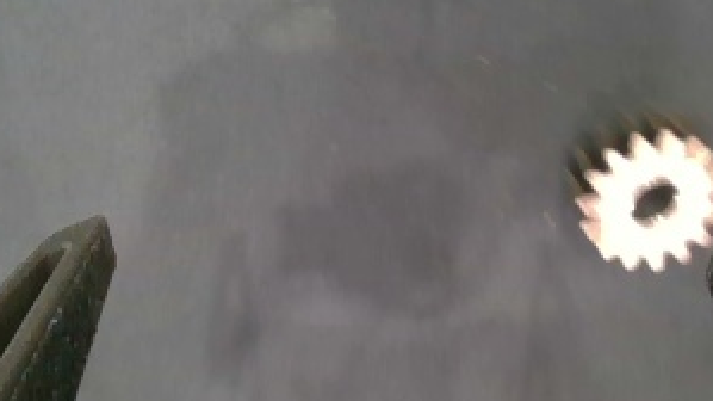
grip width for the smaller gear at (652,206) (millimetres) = 40
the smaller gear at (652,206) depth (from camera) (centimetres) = 23
